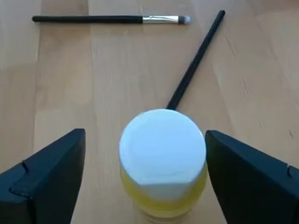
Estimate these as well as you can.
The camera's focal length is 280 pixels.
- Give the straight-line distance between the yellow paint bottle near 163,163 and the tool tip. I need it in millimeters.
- Around 26 millimetres, I'd say.
